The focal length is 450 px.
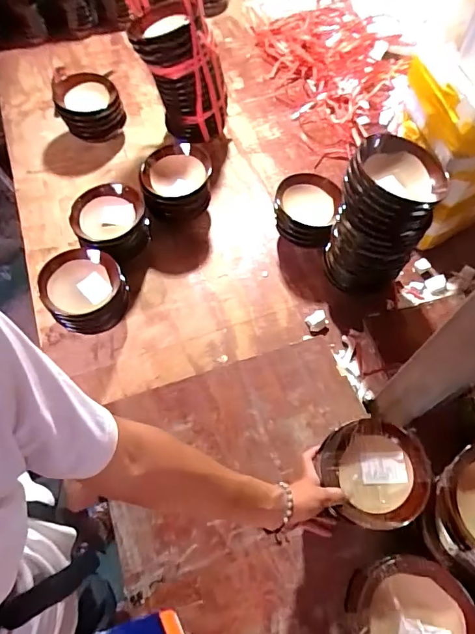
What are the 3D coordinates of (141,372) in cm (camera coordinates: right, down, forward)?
(-20.5, 11.9, 96.3)

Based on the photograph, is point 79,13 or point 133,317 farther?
point 79,13

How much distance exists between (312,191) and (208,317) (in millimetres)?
376

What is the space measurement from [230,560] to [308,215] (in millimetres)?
741

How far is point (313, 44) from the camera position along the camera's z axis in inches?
52.45

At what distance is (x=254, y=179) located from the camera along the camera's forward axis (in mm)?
1224

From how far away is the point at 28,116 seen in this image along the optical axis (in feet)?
4.342

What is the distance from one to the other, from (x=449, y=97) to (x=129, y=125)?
2.969ft

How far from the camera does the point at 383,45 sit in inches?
53.09

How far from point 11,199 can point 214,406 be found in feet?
4.782

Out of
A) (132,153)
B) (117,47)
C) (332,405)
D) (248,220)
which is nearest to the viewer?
(332,405)

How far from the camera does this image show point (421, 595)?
2.141 feet

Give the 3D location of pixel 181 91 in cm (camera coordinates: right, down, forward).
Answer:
(-12.9, -52.2, 104.3)

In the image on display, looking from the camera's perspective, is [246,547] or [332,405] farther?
[332,405]

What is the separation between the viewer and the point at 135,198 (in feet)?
3.376

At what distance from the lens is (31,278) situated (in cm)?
112.9

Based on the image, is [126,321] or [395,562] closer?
[395,562]

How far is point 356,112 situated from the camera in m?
1.283

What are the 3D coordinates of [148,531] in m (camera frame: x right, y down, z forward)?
(-0.158, 0.378, 0.795)

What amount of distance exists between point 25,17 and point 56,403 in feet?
4.905

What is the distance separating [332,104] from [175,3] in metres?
0.527

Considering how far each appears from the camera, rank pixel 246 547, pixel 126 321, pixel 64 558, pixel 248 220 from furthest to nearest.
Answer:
pixel 248 220
pixel 126 321
pixel 246 547
pixel 64 558

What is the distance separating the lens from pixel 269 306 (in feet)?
3.389
